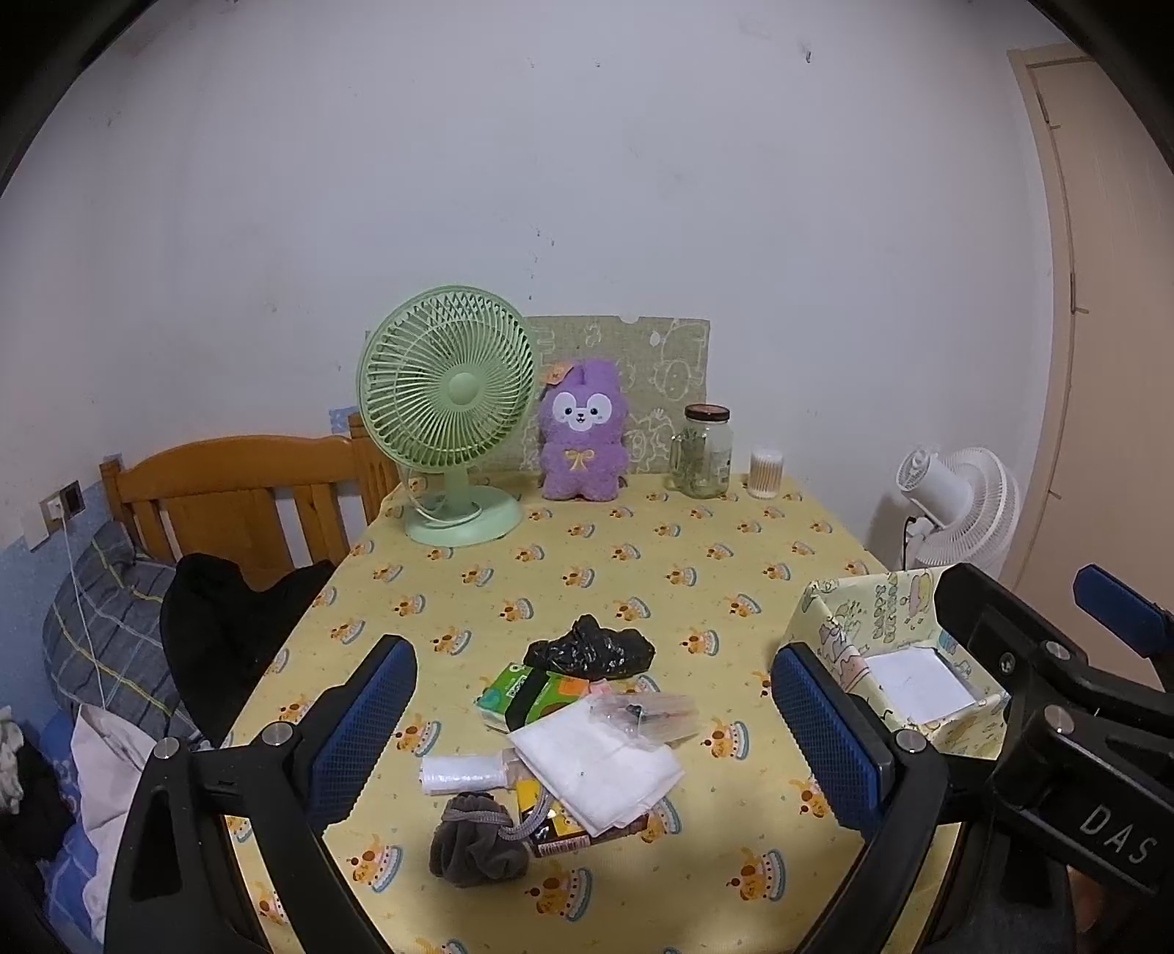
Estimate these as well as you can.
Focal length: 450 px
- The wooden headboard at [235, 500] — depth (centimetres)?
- 73.2 centimetres
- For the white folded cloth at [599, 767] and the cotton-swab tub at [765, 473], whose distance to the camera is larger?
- the cotton-swab tub
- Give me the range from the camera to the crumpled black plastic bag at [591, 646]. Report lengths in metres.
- 0.350 metres
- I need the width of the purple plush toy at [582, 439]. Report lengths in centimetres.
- 12.8 centimetres
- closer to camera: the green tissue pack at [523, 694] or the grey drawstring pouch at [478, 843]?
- the grey drawstring pouch
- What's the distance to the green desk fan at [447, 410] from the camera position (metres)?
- 0.455 metres
